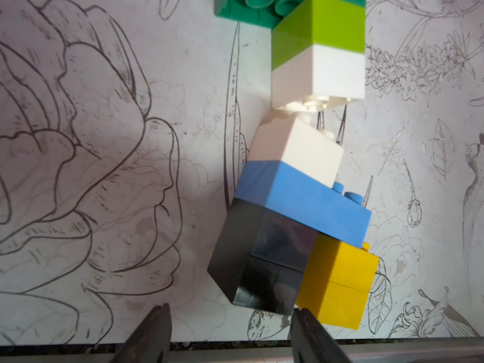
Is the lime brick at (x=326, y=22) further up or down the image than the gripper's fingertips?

up

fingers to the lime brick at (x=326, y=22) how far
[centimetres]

12.3 centimetres

